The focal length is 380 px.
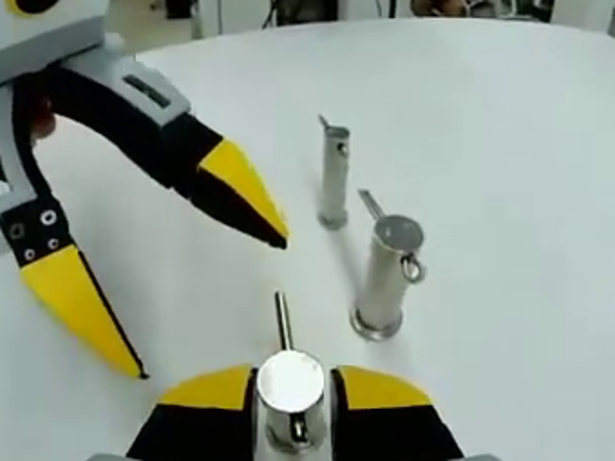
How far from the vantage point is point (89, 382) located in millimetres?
157

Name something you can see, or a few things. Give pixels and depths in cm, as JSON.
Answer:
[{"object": "white table", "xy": [541, 301], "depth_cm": 18.8}]

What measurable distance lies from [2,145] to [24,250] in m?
0.043

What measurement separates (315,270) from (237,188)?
0.269 ft

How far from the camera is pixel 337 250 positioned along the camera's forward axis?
218mm

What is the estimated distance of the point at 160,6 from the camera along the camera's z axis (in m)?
3.426

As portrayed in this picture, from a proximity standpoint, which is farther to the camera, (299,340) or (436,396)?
(299,340)

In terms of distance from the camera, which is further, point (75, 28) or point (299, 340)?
point (299, 340)

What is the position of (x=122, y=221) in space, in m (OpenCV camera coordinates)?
(-0.124, -0.004, 0.235)

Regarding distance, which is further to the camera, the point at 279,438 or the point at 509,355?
the point at 509,355

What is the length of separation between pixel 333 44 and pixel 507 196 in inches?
12.23

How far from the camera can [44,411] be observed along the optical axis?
14.3 centimetres

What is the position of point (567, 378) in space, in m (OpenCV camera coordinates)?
(0.135, 0.079, 0.154)

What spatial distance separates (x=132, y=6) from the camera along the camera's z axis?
3.633m

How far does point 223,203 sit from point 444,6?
7.465 feet

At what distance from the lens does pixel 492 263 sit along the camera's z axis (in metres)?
0.208

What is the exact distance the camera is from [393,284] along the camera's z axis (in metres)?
0.148

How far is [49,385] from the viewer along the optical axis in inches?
6.00
